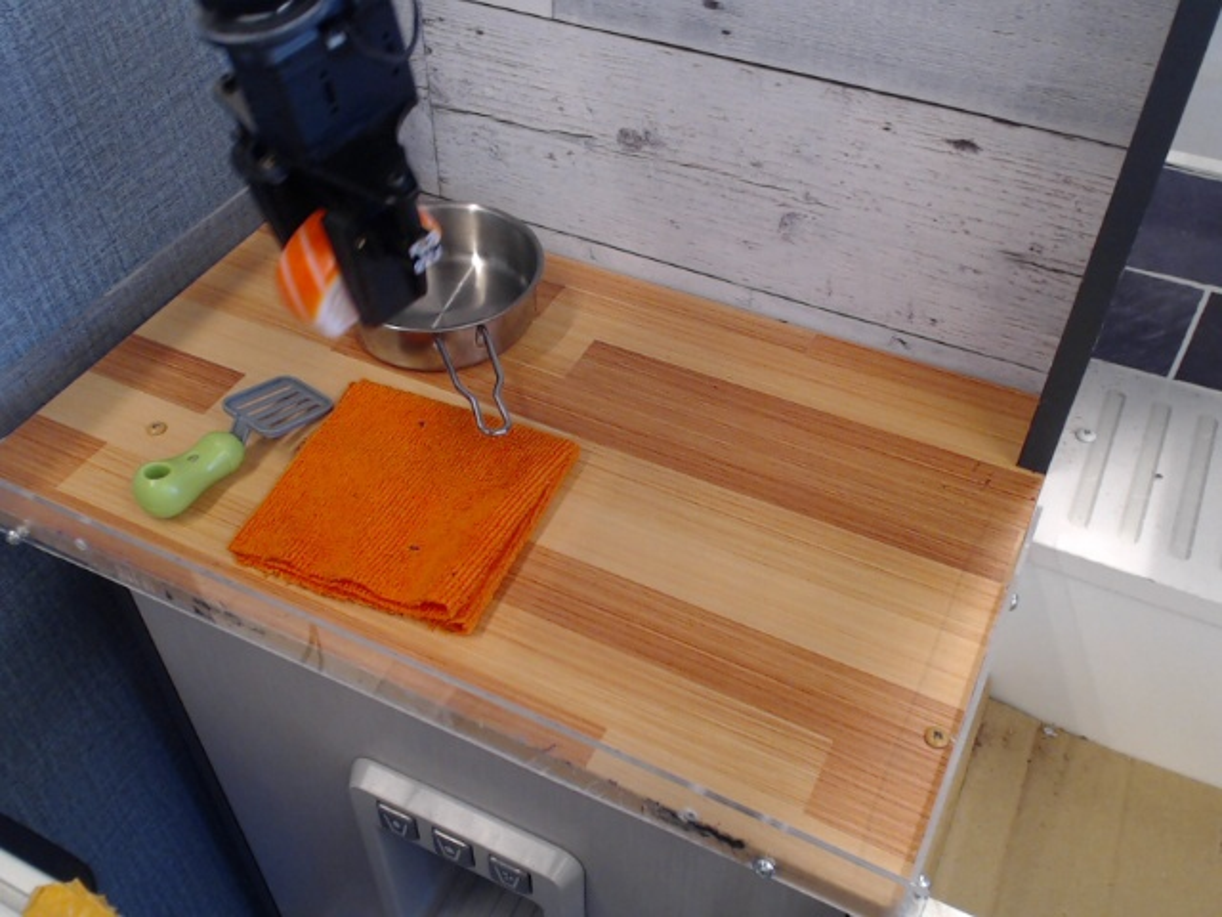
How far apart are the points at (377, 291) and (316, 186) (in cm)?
4.0
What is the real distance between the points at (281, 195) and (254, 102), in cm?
4.5
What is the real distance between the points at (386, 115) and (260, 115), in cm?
3.9
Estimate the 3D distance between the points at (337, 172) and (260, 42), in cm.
4.4
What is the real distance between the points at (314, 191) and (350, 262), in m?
0.03
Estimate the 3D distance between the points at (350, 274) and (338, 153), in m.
0.04
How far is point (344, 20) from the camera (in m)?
0.34
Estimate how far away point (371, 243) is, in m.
0.37
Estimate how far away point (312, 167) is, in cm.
36.0
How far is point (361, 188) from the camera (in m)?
0.35
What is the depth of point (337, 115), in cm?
35.9
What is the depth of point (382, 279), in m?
0.40
